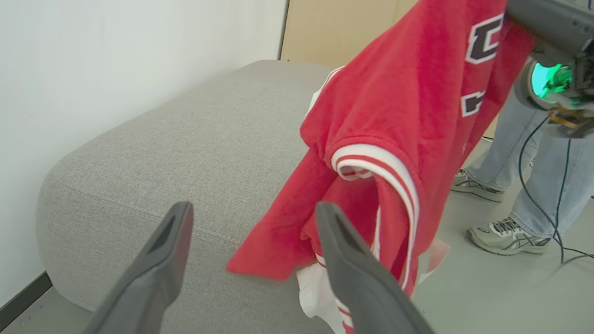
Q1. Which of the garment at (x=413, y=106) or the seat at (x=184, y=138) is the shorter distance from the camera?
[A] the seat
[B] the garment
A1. [B]

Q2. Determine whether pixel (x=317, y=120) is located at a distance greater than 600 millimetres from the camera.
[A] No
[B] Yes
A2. [A]

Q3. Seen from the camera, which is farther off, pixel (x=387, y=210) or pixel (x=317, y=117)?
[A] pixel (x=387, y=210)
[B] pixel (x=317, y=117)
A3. [B]

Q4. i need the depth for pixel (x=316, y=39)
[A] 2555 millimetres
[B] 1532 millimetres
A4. [B]

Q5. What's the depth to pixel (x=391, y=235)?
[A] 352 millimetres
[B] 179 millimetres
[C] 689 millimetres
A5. [B]

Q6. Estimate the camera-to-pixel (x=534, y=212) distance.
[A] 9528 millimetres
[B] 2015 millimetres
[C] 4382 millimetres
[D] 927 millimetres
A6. [D]

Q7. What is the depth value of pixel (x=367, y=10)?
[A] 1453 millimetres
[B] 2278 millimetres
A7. [A]

